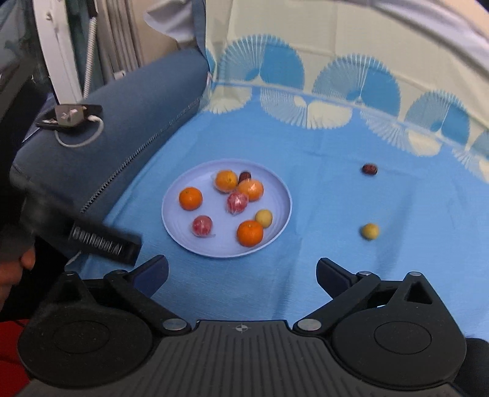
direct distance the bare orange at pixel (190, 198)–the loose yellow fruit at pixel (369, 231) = 27.8cm
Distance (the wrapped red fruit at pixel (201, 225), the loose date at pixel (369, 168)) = 33.7cm
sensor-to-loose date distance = 40.1cm
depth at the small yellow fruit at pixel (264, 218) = 32.2cm
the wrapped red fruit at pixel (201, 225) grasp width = 3.0cm
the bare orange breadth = 3.8cm
